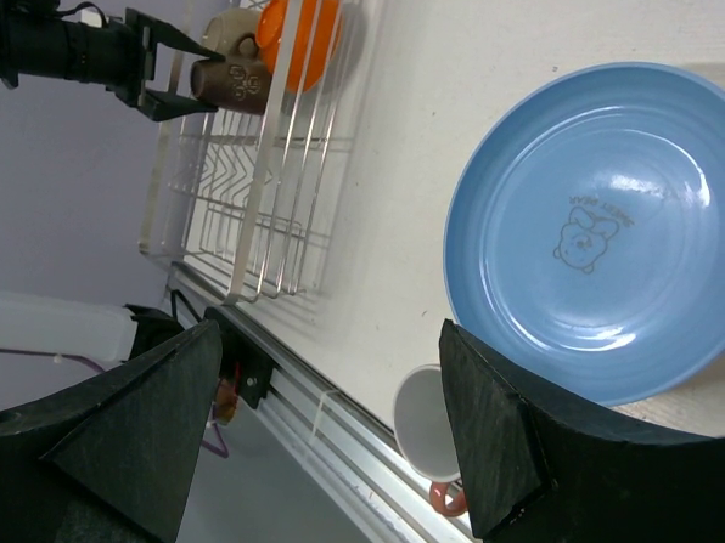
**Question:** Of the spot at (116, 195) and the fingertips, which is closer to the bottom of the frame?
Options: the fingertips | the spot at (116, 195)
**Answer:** the fingertips

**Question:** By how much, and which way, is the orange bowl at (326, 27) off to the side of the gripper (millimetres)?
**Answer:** 18 millimetres left

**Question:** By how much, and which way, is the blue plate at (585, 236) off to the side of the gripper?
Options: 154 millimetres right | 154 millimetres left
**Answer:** 154 millimetres right

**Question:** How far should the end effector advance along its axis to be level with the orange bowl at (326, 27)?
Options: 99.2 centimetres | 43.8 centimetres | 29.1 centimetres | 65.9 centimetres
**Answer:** 43.8 centimetres

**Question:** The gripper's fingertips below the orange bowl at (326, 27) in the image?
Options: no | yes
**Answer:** yes

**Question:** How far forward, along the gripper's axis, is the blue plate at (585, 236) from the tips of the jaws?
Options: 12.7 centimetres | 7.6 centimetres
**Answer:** 12.7 centimetres

